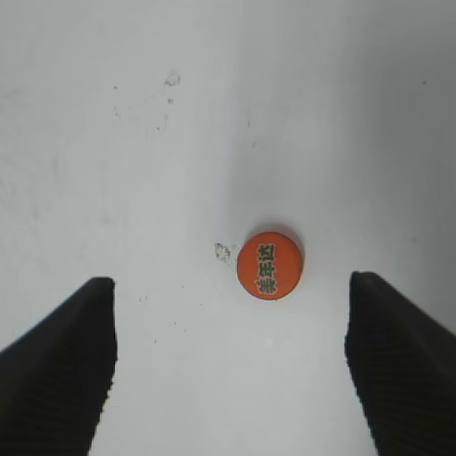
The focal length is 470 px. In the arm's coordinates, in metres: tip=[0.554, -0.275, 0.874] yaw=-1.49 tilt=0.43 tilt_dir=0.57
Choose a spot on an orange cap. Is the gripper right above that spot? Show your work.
Orange cap: pixel (270, 261)
Going straight down, the gripper lands at: (269, 261)
Offset right in the image: about 0.000 m
Offset up in the image: about 0.000 m
Image right, in the arm's axes = (cos(yaw), sin(yaw)) = (cos(-1.49), sin(-1.49)) = (0.081, -0.997)
Image up, in the arm's axes = (-sin(yaw), cos(yaw)) = (0.997, 0.081)
Move = offset right * image right + offset up * image up = 0.000 * (0.081, -0.997) + 0.000 * (0.997, 0.081) = (0.000, 0.000) m
Goal = tip + move = (0.554, -0.275) + (0.000, 0.000) = (0.554, -0.275) m
Distance to move = sqrt(0.000^2 + 0.000^2) = 0.000 m
Lined up (within 0.02 m)? 0.000 < 0.02, so yes
